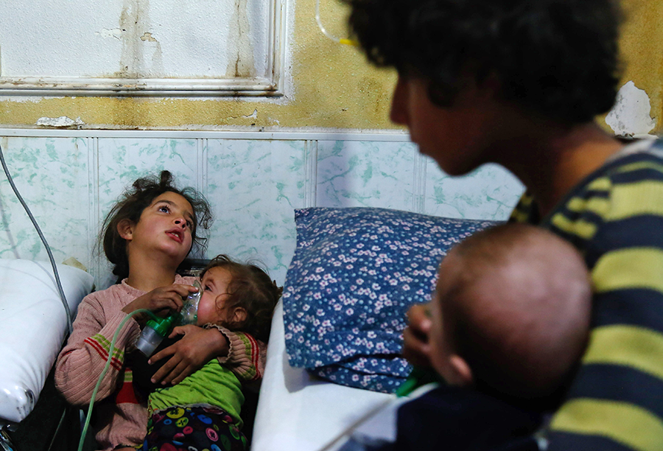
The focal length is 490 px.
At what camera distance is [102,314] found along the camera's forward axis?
135cm

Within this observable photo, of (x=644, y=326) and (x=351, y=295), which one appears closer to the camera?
(x=644, y=326)

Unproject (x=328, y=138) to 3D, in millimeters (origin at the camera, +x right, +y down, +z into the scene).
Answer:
(-8, -282, 1604)

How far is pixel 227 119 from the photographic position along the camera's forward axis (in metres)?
1.62

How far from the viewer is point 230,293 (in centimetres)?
139

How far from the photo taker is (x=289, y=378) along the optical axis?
100 centimetres

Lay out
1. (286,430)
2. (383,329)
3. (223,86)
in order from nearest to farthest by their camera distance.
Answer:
1. (286,430)
2. (383,329)
3. (223,86)

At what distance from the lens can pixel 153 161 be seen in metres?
1.61

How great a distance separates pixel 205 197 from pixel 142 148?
26 centimetres

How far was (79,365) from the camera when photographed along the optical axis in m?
1.16

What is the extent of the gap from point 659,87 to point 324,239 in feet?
4.08

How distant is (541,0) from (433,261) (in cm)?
64

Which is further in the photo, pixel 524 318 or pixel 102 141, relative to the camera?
pixel 102 141

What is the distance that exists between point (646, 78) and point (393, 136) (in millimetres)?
835

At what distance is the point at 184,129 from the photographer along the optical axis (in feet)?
5.33

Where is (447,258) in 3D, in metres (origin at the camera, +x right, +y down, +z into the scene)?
(0.14, 0.04, 0.60)

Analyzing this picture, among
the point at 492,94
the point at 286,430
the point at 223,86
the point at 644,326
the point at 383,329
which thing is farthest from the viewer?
the point at 223,86

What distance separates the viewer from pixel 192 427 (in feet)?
3.52

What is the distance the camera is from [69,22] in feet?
5.23

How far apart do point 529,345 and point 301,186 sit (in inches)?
46.7

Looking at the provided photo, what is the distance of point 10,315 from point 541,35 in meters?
1.24

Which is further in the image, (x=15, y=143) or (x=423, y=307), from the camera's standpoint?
(x=15, y=143)

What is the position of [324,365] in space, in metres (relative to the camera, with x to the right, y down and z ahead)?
(-0.01, 0.27, 0.94)
